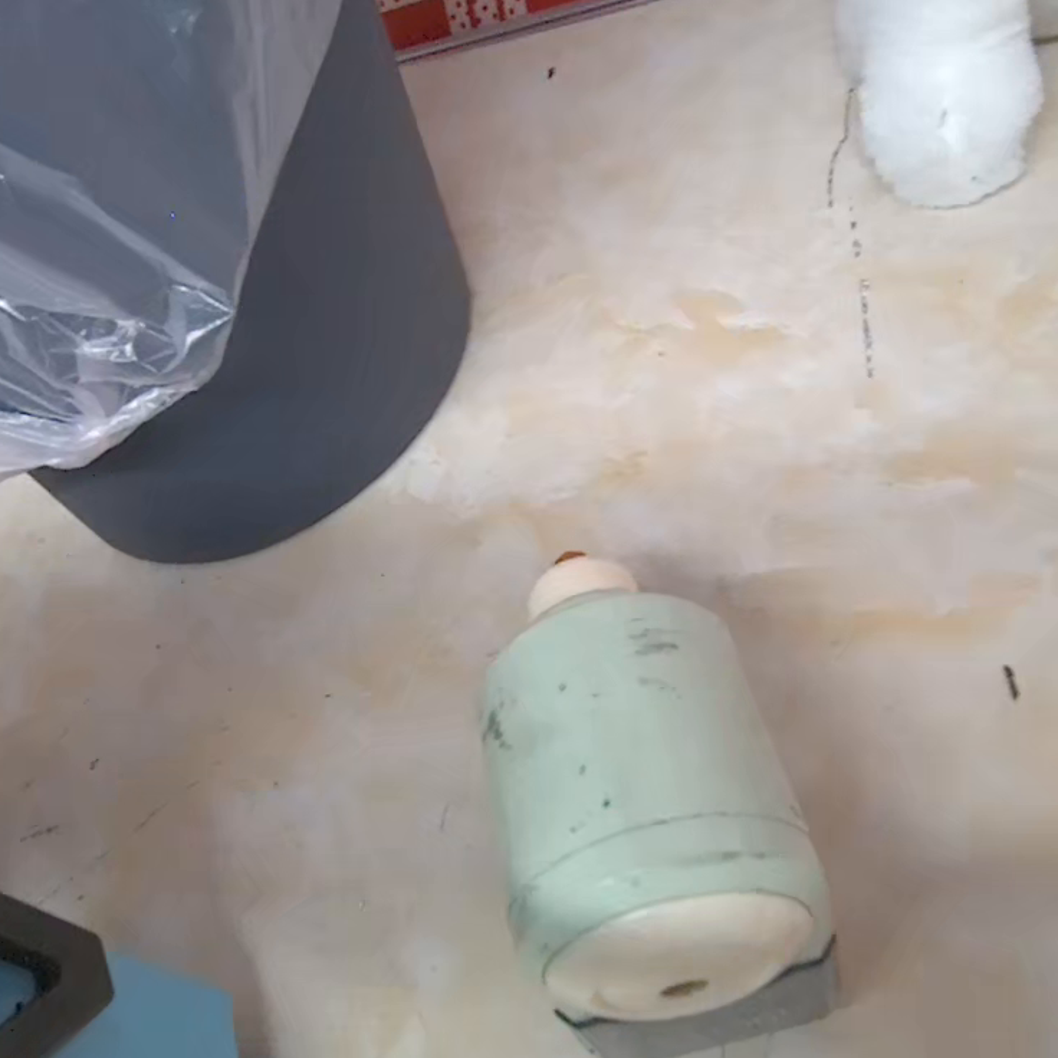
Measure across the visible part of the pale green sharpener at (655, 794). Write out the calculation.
Real size ≈ 5.1 cm
Opposite edges: (501, 836), (780, 761)
Size in the image = √((780 - 501)² + (836 - 761)²) = 289 px
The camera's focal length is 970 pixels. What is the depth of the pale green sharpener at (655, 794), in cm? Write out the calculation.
Distance from the camera = focal length · real size / size in the image = 970 · 5.1 / 289 = 17.1 cm
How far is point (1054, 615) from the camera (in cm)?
24.6
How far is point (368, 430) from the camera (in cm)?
35.6
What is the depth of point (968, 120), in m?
0.313
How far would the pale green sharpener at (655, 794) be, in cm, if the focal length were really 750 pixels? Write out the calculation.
Distance from the camera = focal length · real size / size in the image = 750 · 5.1 / 289 = 13.2 cm
